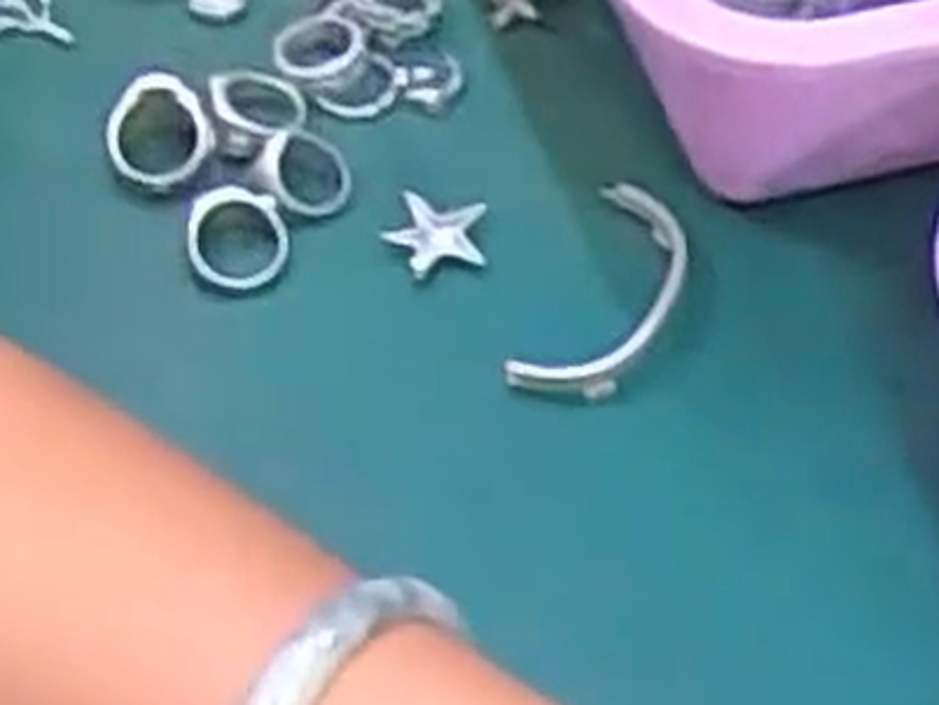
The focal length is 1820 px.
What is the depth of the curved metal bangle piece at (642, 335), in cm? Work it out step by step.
Edges: (650, 191), (533, 397)
Actual size ≈ 5.5 cm
Size in the image = √((650 − 533)² + (397 − 191)²) = 237 px
Depth = focal length × actual size / size in the image = 1820 × 5.5 / 237 = 42.2 cm
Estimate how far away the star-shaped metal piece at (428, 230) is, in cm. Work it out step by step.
Edges: (383, 236), (478, 236)
Actual size ≈ 2.3 cm
Size in the image = 478 − 383 = 95 px
Depth = focal length × actual size / size in the image = 1820 × 2.3 / 95 = 44.1 cm
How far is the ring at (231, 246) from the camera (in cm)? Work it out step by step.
Edges: (238, 183), (238, 297)
Actual size ≈ 2.7 cm
Size in the image = 297 − 183 = 114 px
Depth = focal length × actual size / size in the image = 1820 × 2.7 / 114 = 43.1 cm
